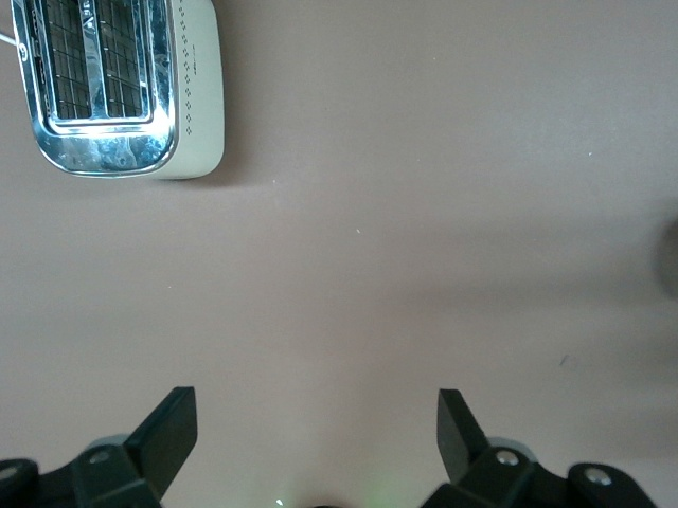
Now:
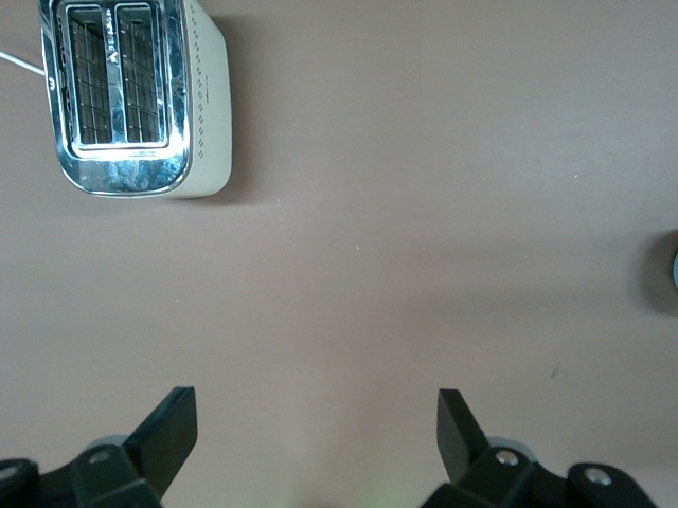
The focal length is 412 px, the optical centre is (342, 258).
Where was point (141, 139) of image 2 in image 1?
[124, 114]
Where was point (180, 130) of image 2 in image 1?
[165, 104]
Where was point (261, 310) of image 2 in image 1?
[257, 297]
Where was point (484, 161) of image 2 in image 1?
[492, 138]
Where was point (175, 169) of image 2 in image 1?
[160, 146]
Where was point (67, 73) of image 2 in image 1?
[40, 42]
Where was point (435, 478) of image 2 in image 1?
[439, 469]
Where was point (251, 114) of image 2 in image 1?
[244, 89]
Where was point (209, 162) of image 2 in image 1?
[198, 139]
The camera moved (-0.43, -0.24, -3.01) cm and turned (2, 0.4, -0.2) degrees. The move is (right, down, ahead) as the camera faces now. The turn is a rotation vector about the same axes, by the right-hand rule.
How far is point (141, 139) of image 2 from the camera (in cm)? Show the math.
In image 1: (124, 114)
Lens distortion: small
Corrected for the turn = (124, 114) rotated by (-2, -0.4, 0.2) degrees = (123, 129)
Shift in x = 123 − 141 = -18 px
Pixels from centre = 123 − 342 = -219 px
Depth = (focal length × move right − pixels from centre × move ahead) ÷ shift = (412 × (-0.43) − (-219) × (-3.01)) ÷ (-18) = (-177.16 − 659.19) ÷ (-18) = -836.35 ÷ (-18) = 46.5 cm
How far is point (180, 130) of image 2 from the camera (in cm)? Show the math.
In image 1: (165, 104)
Lens distortion: small
Corrected for the turn = (165, 104) rotated by (-2, -0.4, 0.2) degrees = (164, 119)
Shift in x = 164 − 180 = -16 px
Pixels from centre = 164 − 342 = -178 px
Depth = (focal length × move right − pixels from centre × move ahead) ÷ shift = (412 × (-0.43) − (-178) × (-3.01)) ÷ (-16) = (-177.16 − 535.78) ÷ (-16) = -712.94 ÷ (-16) = 44.6 cm
